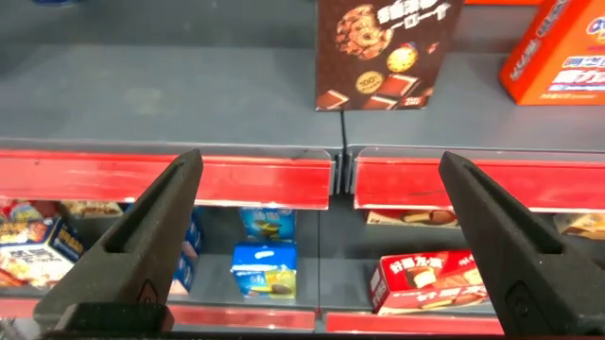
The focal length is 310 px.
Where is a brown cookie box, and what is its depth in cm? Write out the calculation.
Location: (382, 52)
Edges: (317, 55), (444, 55)
Apparent size = 444 - 317 = 127 px
Physical size: about 8.8 cm
Depth = focal length * physical size / apparent size = 310 * 8.8 / 127 = 21.5 cm
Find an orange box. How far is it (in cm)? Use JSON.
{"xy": [558, 52], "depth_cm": 21.5}
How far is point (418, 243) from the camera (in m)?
0.607
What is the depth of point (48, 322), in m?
0.061
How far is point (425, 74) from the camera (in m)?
0.224
